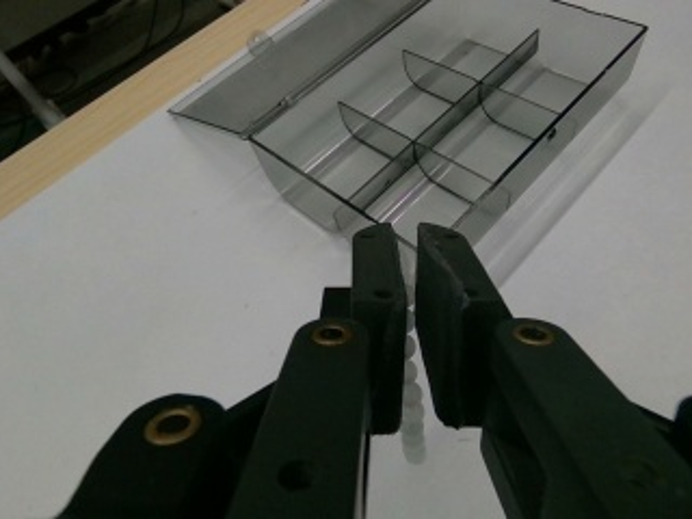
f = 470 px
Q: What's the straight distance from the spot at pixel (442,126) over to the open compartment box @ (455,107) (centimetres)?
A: 1.3 cm.
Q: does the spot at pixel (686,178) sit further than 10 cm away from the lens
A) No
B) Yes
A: B) Yes
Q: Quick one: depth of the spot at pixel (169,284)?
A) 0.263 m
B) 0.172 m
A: A) 0.263 m
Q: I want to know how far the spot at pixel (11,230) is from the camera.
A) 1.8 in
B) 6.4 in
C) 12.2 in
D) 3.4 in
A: C) 12.2 in
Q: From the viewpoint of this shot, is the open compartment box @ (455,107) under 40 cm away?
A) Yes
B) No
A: A) Yes
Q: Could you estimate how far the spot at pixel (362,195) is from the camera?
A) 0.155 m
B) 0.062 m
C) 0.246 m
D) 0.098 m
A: C) 0.246 m
